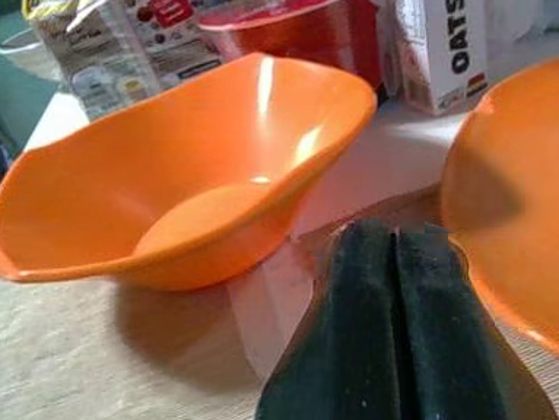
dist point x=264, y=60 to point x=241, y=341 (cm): 18.3
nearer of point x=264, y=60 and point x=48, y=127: point x=264, y=60
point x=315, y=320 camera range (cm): 7.3
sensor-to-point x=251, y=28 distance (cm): 35.9
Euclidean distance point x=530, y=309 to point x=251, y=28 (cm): 24.3
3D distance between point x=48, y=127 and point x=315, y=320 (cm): 58.3
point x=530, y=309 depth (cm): 18.8
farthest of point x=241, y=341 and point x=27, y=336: point x=27, y=336
